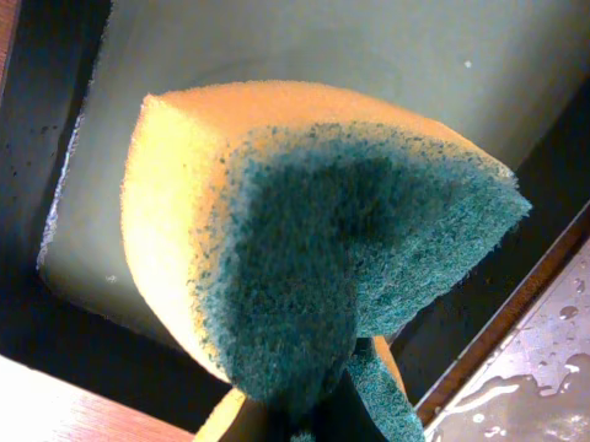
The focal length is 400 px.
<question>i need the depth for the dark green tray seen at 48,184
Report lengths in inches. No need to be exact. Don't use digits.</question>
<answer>Seven inches</answer>
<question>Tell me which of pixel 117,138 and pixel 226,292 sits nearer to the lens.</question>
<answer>Pixel 226,292</answer>
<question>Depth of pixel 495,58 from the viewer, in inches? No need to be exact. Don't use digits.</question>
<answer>Six inches</answer>
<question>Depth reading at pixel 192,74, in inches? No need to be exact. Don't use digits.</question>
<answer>Six inches</answer>
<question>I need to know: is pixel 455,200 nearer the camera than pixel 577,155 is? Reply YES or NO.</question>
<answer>YES</answer>
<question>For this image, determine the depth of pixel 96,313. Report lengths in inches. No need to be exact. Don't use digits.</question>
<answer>Eight inches</answer>
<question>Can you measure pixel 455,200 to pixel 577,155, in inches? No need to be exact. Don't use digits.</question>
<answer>Four inches</answer>
